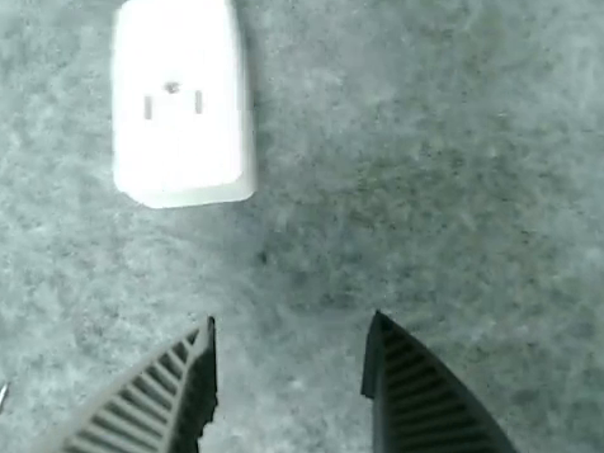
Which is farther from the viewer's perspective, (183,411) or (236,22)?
(236,22)

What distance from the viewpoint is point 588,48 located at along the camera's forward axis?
0.142 meters

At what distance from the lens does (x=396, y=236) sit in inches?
5.68

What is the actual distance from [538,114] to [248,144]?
0.070 meters

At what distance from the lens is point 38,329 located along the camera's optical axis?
0.505 ft

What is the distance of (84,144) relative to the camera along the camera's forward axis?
155mm

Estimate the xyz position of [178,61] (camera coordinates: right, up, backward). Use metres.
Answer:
(-0.028, 0.037, -0.131)

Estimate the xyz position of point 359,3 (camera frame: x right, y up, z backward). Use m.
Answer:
(0.014, 0.056, -0.149)

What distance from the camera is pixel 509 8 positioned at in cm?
14.4

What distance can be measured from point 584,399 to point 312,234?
76mm

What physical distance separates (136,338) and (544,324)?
0.339ft

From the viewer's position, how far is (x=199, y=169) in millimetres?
127

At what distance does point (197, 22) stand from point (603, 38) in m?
0.096

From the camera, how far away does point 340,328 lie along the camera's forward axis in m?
0.144

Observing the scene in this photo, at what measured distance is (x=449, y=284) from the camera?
0.142 metres

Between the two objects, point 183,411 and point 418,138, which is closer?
point 183,411

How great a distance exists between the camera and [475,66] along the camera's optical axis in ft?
0.474

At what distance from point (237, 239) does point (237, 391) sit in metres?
0.040

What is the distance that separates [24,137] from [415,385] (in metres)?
0.123

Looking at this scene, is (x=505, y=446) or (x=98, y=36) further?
(x=98, y=36)

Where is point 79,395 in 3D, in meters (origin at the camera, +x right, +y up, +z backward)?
(-0.060, -0.046, -0.151)
